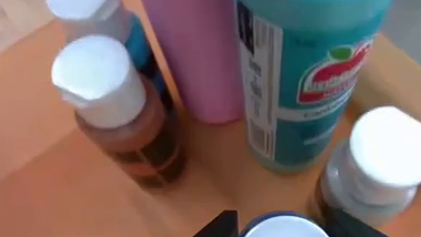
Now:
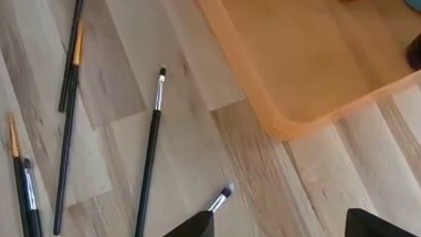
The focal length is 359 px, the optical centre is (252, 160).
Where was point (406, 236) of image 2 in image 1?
on the gripper
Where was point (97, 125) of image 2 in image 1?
out of view
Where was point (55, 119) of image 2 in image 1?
out of view
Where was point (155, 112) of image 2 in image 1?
out of view
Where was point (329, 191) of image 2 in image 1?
out of view
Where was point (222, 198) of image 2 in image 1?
out of view
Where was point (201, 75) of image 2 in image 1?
out of view
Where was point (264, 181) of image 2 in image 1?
out of view
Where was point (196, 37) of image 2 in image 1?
out of view
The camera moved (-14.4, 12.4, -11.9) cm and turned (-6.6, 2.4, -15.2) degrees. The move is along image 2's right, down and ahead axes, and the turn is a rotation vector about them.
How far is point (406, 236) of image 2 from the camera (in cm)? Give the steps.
Match in image 1: it moves with the camera, so can't triangulate
Depth by eye ≈ 8.4 cm
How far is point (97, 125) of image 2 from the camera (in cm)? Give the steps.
Match in image 1: out of view, so can't triangulate
Depth by eye ≈ 27.1 cm
